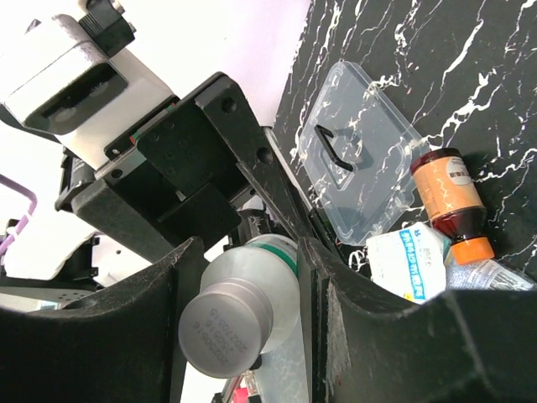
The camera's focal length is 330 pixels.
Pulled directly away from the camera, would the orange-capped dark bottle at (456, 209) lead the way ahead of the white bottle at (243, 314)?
yes

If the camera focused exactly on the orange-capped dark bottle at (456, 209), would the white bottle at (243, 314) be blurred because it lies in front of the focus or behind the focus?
in front of the focus

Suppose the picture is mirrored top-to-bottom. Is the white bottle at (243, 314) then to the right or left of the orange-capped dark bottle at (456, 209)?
left

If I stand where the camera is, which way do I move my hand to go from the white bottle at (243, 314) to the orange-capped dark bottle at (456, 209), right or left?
right

